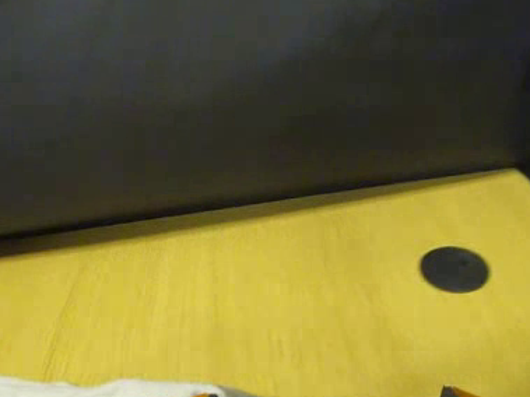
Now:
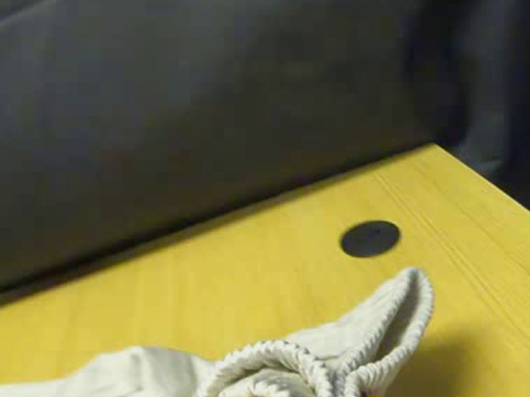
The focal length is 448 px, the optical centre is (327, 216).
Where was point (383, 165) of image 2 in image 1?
[462, 183]
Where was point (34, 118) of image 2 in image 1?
[74, 45]
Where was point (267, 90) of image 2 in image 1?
[373, 72]
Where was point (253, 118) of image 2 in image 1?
[346, 101]
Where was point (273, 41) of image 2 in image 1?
[399, 17]
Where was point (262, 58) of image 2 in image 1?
[380, 33]
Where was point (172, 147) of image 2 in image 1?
[242, 116]
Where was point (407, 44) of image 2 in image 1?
[521, 56]
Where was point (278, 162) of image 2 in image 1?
[354, 157]
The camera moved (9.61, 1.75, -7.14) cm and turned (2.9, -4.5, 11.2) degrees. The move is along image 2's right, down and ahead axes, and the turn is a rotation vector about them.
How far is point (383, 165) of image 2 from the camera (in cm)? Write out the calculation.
In image 1: (462, 183)
Lens distortion: too large to triangulate
Estimated depth ≈ 50.9 cm
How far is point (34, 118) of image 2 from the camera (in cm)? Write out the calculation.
In image 1: (74, 45)
Lens distortion: too large to triangulate
Estimated depth ≈ 33.4 cm
